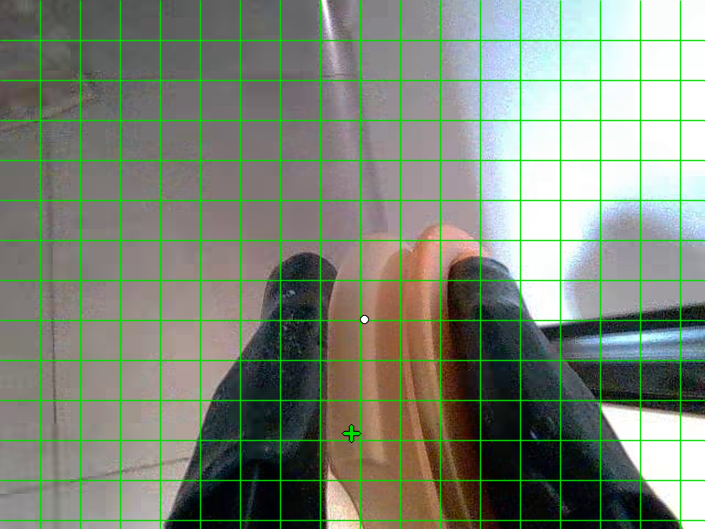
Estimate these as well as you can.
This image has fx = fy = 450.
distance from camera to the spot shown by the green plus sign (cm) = 7.0
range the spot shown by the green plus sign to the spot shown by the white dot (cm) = 2.0
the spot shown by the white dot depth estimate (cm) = 8.2
